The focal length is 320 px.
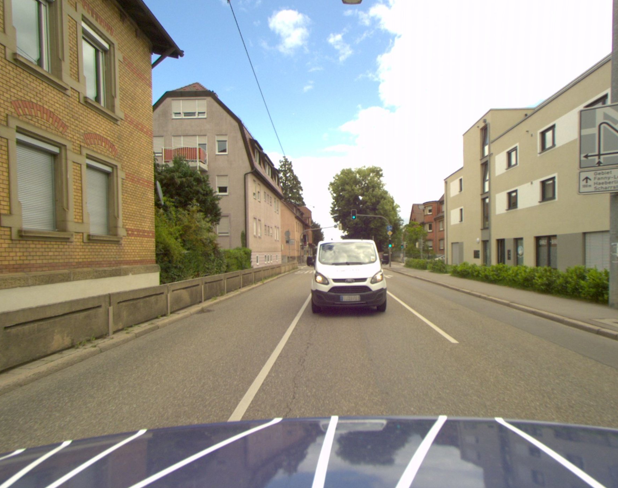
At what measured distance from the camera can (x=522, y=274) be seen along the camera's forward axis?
11653 mm

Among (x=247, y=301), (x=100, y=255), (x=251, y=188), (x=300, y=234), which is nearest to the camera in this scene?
(x=100, y=255)

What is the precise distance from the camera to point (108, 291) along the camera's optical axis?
28.9 ft

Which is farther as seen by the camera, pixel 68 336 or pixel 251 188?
pixel 251 188

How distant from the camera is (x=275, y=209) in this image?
32255 mm

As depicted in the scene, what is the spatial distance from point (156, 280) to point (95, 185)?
3480 millimetres

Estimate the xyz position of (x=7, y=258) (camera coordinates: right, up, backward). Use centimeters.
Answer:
(-551, -29, -640)

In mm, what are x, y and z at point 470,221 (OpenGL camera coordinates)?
(14557, 1973, -27555)

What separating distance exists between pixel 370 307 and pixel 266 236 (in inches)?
811

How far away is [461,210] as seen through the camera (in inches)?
1176

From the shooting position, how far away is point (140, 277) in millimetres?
10158

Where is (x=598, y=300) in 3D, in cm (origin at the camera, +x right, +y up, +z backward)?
(778, -152, -788)

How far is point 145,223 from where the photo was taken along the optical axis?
1074 centimetres

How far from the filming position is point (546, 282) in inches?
401

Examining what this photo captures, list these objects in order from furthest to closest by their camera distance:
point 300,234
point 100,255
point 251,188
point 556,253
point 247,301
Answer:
point 300,234 > point 251,188 > point 556,253 > point 247,301 > point 100,255

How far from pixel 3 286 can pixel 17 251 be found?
2.39ft

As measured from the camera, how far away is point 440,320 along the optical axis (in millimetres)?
7841

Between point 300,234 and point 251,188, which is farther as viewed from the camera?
point 300,234

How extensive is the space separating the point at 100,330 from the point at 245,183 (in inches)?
699

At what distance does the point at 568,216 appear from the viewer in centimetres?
1540

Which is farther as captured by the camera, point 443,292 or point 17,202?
point 443,292

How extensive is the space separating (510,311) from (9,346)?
35.1 ft

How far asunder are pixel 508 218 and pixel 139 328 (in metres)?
22.8
